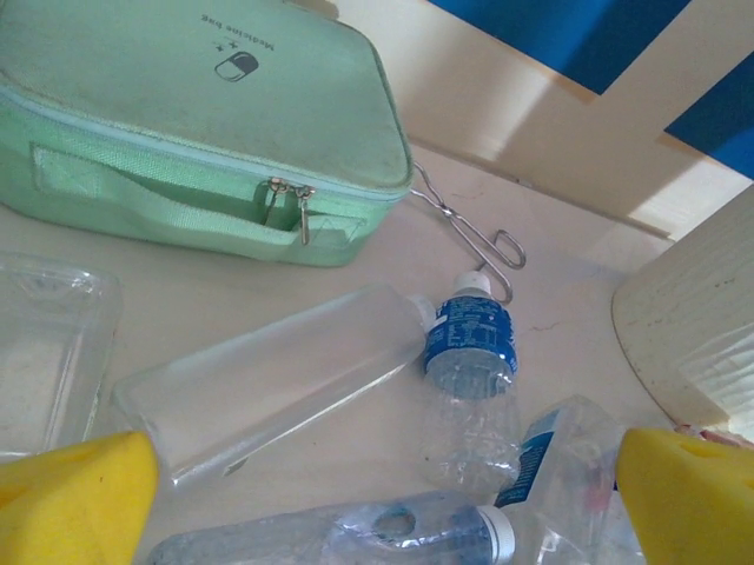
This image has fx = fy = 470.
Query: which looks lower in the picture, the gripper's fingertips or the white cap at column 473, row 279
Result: The gripper's fingertips are lower in the picture.
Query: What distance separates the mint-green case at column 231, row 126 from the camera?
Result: About 268 millimeters from the camera.
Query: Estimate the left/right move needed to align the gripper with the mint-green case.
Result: Should be 88 millimeters left.
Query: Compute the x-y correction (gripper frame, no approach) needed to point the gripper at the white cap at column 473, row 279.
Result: It's 71 millimeters right and 84 millimeters down in the gripper's frame.
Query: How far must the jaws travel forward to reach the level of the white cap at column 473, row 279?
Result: 261 millimeters along the approach axis.
